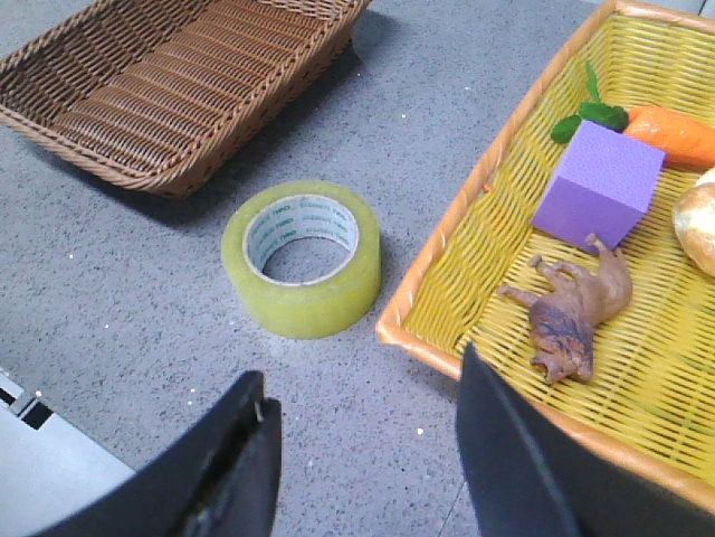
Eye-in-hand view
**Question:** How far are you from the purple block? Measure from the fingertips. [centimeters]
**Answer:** About 30.6 cm.

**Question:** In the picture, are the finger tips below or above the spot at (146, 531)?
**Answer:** Above.

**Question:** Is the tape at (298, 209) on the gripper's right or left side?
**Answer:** Left.

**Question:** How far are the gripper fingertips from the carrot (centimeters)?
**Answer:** About 41.3 cm.

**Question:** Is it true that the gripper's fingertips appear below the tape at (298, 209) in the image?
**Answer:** Yes.

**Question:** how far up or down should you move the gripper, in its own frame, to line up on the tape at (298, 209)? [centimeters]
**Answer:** Down 4.4 cm.

